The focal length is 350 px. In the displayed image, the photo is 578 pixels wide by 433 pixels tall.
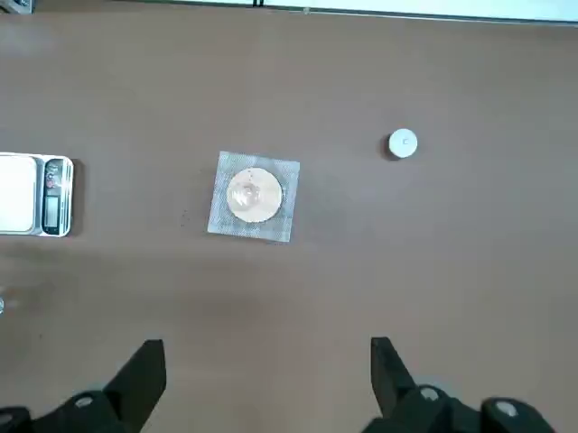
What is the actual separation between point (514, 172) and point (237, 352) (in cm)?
63.3

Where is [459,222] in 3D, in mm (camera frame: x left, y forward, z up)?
(-324, 667, -8)

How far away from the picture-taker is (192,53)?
659 mm

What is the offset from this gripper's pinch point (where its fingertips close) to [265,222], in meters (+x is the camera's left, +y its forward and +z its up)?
(0.029, 0.383, 0.048)

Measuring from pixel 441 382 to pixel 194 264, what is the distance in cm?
52.6

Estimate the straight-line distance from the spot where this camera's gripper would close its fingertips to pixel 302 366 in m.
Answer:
0.56

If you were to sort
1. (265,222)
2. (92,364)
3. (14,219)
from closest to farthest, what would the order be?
1. (265,222)
2. (14,219)
3. (92,364)

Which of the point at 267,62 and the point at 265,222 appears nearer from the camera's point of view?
the point at 265,222

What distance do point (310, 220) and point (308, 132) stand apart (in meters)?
0.17

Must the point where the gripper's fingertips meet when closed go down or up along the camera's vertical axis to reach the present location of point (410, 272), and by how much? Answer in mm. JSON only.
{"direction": "down", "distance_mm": 51}

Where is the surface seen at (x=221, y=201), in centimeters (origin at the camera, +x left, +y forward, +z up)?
(10.5, 53.5, 2.5)

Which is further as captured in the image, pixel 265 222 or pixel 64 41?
pixel 64 41

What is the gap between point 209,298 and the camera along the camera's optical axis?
0.67 meters

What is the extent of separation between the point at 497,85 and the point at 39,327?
38.98 inches

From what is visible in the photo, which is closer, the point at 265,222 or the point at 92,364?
the point at 265,222

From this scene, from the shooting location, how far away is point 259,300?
0.67 metres

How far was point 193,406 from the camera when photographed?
2.188 feet

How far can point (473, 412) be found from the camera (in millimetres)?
98

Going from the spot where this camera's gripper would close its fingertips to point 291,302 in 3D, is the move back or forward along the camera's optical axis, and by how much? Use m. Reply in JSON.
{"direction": "forward", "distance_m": 0.511}

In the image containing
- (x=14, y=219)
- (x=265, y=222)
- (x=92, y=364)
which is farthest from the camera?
(x=92, y=364)

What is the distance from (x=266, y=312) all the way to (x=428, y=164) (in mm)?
418

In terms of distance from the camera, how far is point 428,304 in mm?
669

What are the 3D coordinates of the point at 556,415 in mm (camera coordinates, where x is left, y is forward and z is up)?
(-515, 673, -382)

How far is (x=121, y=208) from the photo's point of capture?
0.66 metres

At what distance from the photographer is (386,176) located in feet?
2.18

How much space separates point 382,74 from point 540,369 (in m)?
0.65

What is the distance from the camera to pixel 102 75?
2.153 feet
